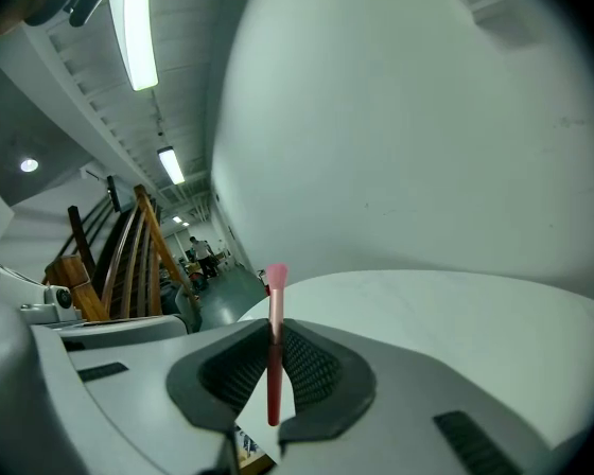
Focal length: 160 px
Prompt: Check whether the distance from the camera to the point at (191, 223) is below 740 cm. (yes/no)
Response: yes

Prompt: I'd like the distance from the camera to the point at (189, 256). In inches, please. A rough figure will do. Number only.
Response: 140

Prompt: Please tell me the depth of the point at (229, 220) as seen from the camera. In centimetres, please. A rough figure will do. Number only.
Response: 287

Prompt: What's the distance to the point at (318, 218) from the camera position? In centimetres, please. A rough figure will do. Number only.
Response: 75

